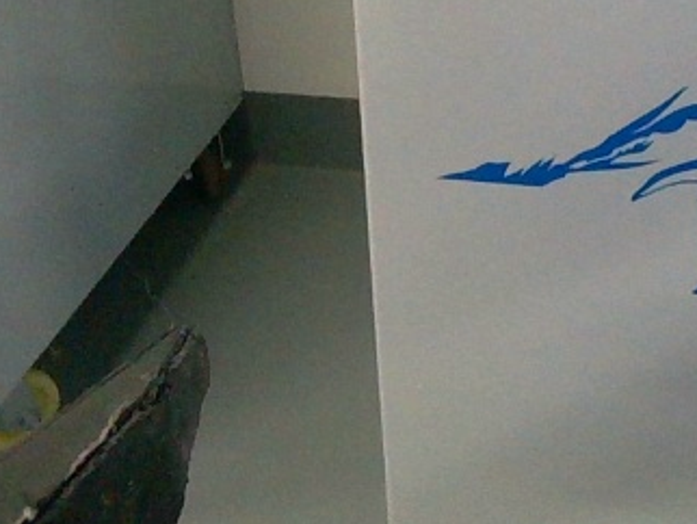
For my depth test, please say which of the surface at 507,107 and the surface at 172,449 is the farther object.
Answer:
It would be the surface at 507,107.
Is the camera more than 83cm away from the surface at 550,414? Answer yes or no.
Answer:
no
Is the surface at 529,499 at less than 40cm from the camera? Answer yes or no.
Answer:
no
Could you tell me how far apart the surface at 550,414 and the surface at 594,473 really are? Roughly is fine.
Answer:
5cm
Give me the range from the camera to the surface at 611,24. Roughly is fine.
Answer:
32cm from the camera.
